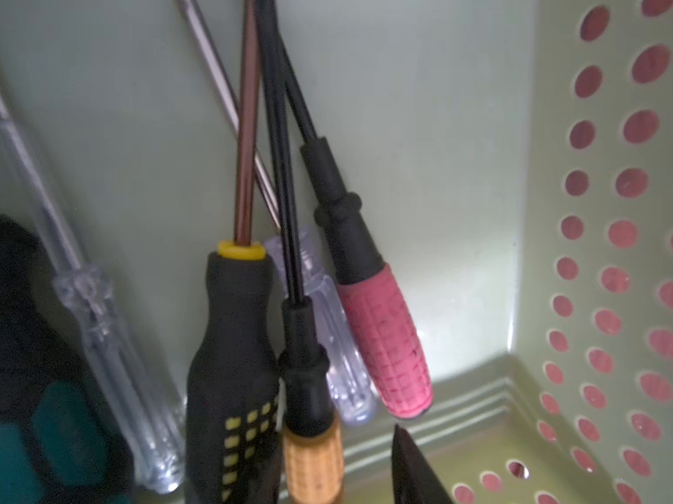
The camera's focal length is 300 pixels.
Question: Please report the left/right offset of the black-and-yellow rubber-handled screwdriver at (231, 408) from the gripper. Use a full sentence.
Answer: The side-to-side move that centers the gripper on the black-and-yellow rubber-handled screwdriver at (231, 408) is 3.1 cm left.

